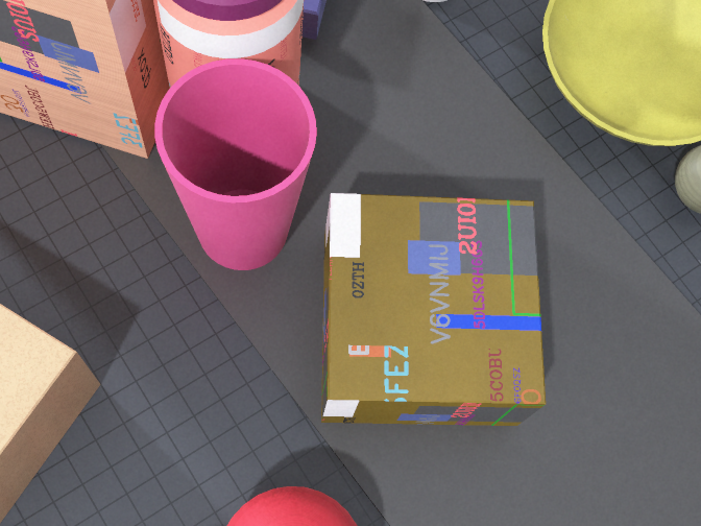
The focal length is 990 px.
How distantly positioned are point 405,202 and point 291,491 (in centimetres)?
14.5

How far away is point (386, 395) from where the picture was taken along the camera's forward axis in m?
0.444

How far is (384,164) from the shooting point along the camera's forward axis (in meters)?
0.546

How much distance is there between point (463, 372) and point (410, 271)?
2.10 inches

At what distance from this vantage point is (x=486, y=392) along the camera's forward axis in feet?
1.469

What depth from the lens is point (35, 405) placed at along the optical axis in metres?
0.424

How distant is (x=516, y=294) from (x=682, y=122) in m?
0.177

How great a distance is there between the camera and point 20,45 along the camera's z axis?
45.6 centimetres

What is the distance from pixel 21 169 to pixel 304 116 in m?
0.186

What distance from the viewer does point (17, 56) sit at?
0.468 meters

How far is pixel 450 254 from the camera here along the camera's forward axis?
18.46 inches

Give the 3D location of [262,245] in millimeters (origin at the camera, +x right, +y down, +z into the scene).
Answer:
(-43, -8, 481)

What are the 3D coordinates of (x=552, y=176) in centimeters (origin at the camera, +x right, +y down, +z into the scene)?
(11.3, -4.8, 55.1)

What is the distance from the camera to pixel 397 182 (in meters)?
0.543

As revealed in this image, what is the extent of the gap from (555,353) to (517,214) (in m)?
0.085

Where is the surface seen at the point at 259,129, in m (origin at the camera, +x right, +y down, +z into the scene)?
(-0.044, -0.064, 0.474)

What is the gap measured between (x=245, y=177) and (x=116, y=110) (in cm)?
7.4

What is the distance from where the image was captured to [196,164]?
18.96 inches
